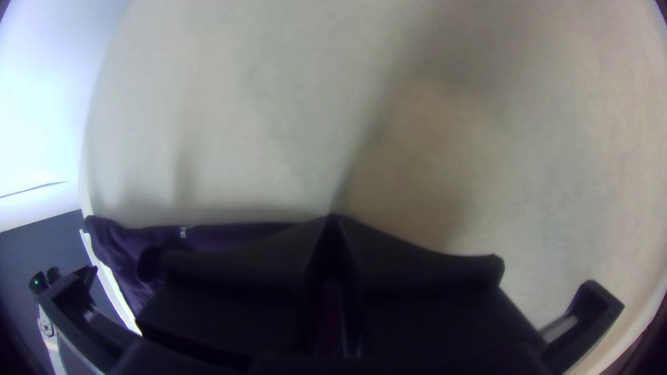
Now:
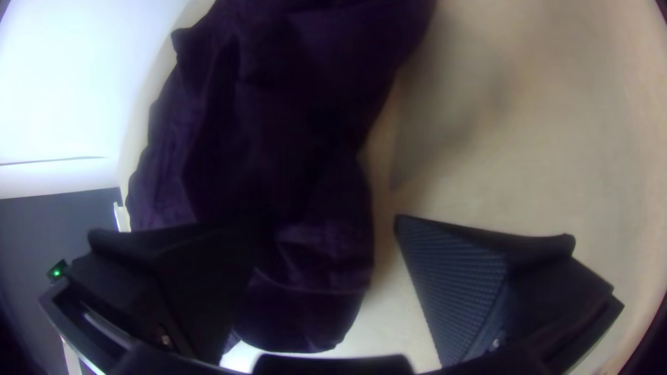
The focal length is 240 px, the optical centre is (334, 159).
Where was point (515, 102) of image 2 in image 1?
[423, 159]
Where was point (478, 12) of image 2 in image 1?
[381, 38]
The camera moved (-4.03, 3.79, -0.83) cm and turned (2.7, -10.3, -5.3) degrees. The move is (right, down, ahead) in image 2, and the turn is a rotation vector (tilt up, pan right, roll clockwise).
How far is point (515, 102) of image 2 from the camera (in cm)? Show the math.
Same point in image 1: (423, 159)
Lens distortion: too large to triangulate
Depth ≈ 9.4 cm
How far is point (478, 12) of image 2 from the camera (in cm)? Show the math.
Same point in image 1: (381, 38)
Lens distortion: too large to triangulate
Depth ≈ 9.7 cm
